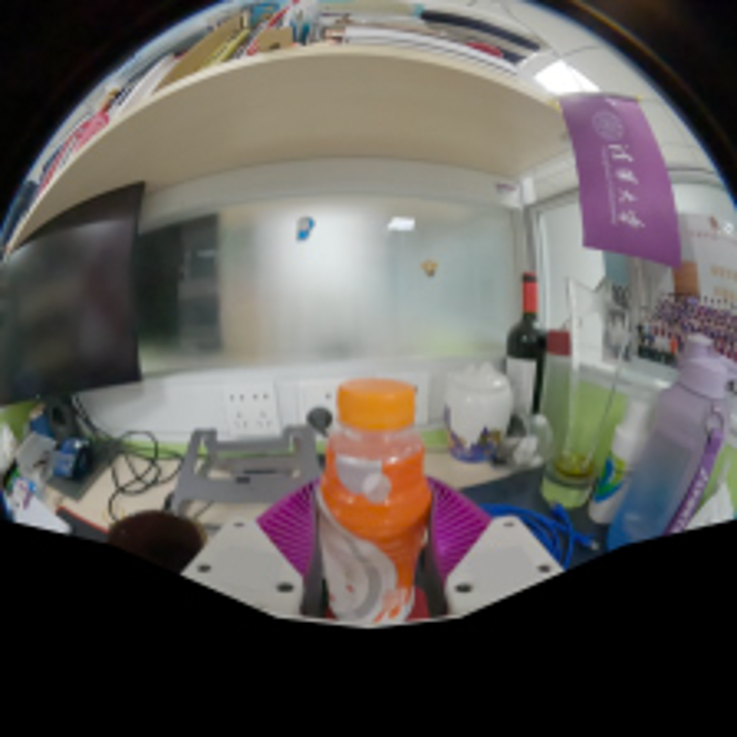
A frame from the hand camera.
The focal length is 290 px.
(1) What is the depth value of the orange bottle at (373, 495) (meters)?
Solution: ~0.10 meters
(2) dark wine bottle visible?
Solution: yes
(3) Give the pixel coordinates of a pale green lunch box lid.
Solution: This image doesn't seem to have a pale green lunch box lid in it.
